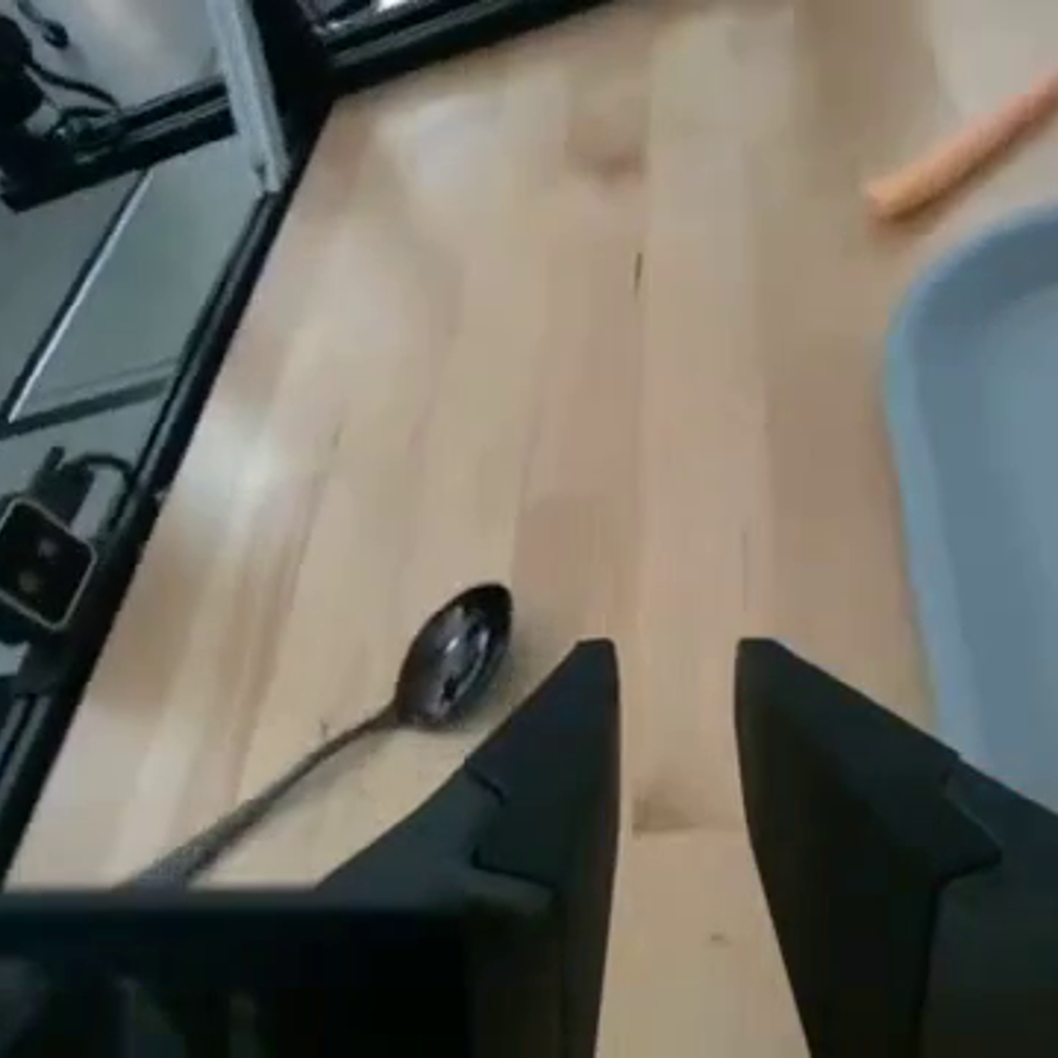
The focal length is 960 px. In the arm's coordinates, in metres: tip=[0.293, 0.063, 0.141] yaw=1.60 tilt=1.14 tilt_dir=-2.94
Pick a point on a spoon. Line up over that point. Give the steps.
Spoon: at (445, 653)
Going straight down, the gripper lands at: (877, 1024)
Offset right in the picture ≈ -0.113 m
Offset up in the picture ≈ 0.116 m
Picture right, in the arm's axes = (cos(yaw), sin(yaw)) = (cos(1.60), sin(1.60)) = (-0.029, 1.000)
Picture up, in the arm's axes = (-sin(yaw), cos(yaw)) = (-1.000, -0.029)
Move = offset right × picture right + offset up × picture up = -0.113 × (-0.029, 1.000) + 0.116 × (-1.000, -0.029) = (-0.113, -0.116) m
Goal = tip + move = (0.293, 0.063) + (-0.113, -0.116) = (0.180, -0.053) m
Distance to move = √((-0.113)² + (-0.116)²) = 0.162 m
Lined up already (within 0.02 m)? 0.162 ≥ 0.02, so no
